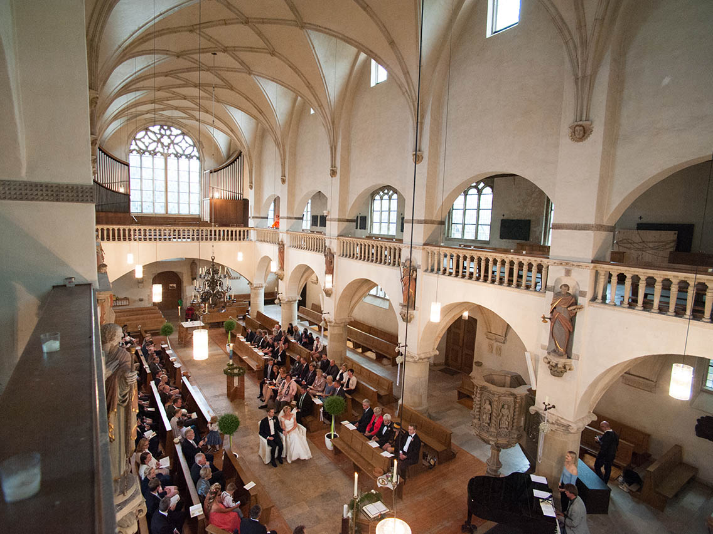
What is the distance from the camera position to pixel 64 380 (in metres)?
2.03

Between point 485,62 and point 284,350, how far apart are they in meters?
11.0

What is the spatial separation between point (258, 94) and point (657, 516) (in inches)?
716

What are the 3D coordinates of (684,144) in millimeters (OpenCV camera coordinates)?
(5571, -2088, 7408)

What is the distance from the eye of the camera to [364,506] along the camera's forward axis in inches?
269

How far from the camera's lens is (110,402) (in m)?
2.82

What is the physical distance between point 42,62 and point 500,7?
1007 centimetres

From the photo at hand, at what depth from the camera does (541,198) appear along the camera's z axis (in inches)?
557

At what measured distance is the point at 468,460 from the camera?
10.3m

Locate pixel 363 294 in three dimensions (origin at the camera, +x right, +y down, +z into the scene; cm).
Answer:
(23, 103, 1607)

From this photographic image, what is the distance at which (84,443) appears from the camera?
1.48 metres

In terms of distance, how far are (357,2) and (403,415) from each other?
10880 millimetres

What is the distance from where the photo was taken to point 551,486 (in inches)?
353

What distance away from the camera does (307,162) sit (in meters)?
18.2

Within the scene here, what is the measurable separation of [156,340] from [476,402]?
13.9m

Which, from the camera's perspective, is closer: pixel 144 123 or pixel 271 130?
pixel 271 130

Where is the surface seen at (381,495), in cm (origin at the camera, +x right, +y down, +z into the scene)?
(39, 370, 692)

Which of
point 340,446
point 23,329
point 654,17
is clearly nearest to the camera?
point 23,329

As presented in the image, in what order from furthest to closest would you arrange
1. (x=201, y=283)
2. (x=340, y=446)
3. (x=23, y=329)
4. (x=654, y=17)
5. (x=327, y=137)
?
1. (x=201, y=283)
2. (x=327, y=137)
3. (x=340, y=446)
4. (x=654, y=17)
5. (x=23, y=329)

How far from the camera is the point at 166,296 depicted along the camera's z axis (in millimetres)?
25633

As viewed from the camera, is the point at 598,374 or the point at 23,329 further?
the point at 598,374

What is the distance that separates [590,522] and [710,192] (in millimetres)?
8186

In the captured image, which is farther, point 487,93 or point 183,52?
point 183,52
